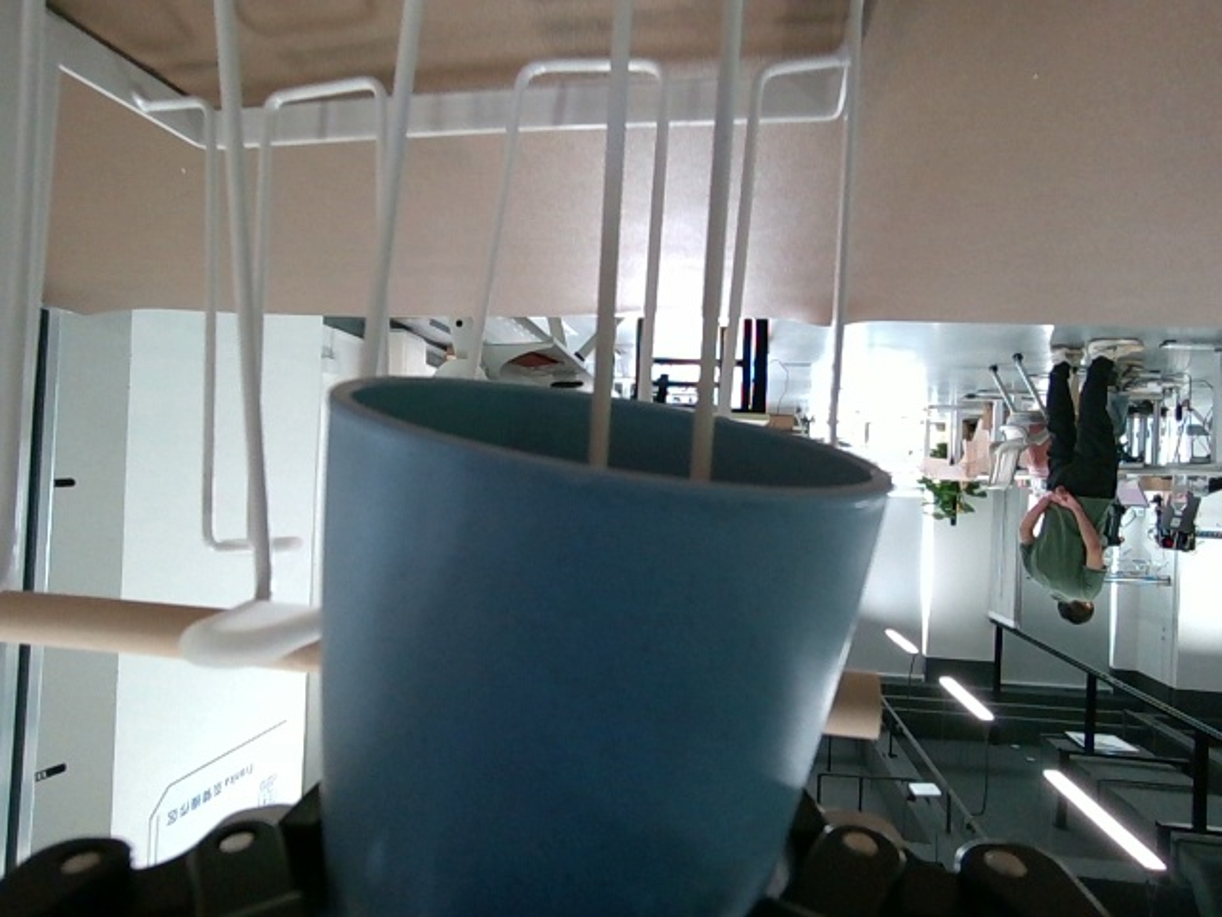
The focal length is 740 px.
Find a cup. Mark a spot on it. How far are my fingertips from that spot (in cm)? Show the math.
Where the fingertips would meet: at (570, 746), depth ≈ 16.4 cm
Cup: at (575, 669), depth ≈ 7.7 cm
Ahead = object depth − fingertip depth = 7.7 − 16.4 = -8.7 cm
Right of the fingertips ≈ 0.6 cm
Down from the fingertips ≈ -4.1 cm
Straight-line distance = √(ahead² + right² + down²) = √((-8.7)² + 0.6² + (-4.1)²) = 9.6 cm
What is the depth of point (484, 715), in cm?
8.0
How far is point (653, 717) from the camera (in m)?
0.080
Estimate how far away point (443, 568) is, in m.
0.078
